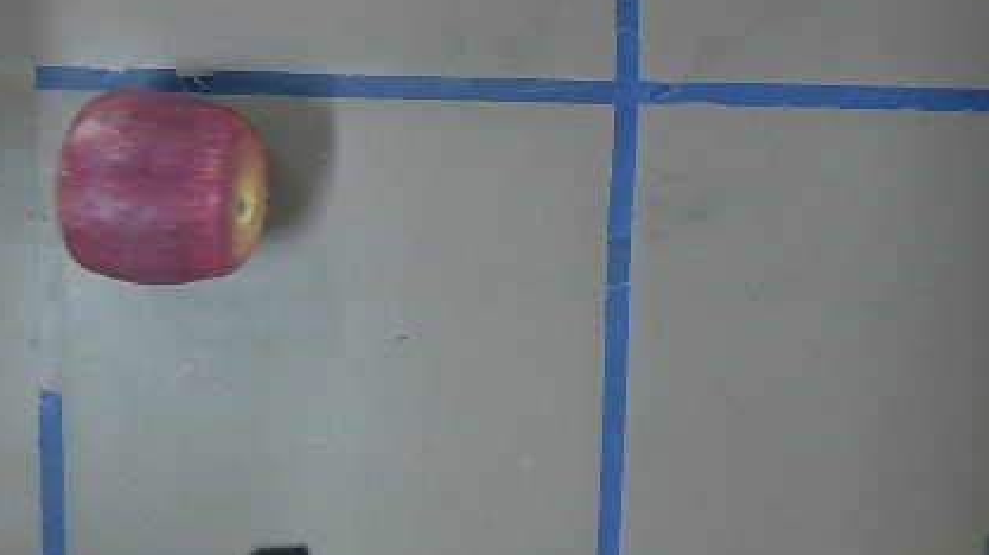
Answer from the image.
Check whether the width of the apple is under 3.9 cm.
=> nope
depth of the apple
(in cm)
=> 40 cm from the camera.
